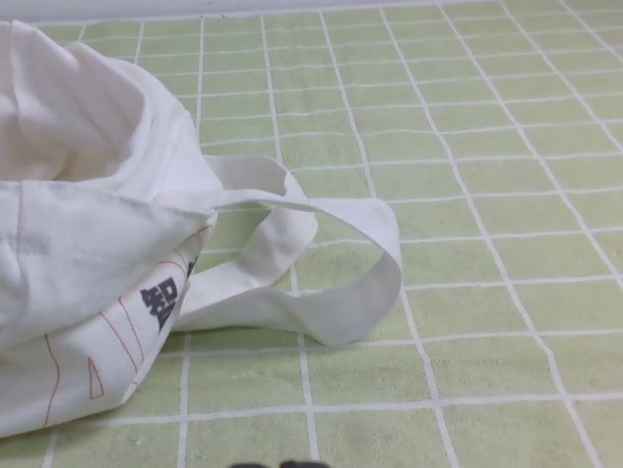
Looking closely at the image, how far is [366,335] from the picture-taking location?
15.55 inches

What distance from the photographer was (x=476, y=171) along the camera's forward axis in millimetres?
526

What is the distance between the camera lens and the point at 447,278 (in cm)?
43.8

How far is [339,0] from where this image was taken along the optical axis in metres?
0.767

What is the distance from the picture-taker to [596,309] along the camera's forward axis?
421mm

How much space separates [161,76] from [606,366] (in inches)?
14.79

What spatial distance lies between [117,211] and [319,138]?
261 mm

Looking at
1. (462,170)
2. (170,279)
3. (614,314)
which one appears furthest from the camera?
(462,170)

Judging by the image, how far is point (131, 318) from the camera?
0.322m

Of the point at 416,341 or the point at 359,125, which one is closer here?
the point at 416,341

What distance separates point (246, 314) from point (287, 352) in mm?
24

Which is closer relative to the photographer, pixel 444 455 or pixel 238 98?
pixel 444 455

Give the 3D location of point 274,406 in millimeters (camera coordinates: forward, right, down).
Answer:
(356, -15, 69)

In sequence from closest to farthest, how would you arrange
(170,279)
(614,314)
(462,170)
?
(170,279), (614,314), (462,170)

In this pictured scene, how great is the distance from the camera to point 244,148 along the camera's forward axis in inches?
21.45

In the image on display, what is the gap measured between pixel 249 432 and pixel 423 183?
0.218 m

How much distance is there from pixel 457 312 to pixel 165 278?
0.146m

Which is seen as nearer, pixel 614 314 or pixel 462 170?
pixel 614 314

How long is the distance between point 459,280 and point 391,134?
0.502ft

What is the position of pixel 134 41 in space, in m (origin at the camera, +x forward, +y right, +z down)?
(0.690, -0.137, -0.148)

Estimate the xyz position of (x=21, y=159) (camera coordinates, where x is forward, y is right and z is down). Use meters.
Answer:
(0.432, -0.143, -0.037)

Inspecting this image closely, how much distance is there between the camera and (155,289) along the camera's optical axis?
0.331 metres

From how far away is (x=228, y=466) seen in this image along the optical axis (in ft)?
1.077
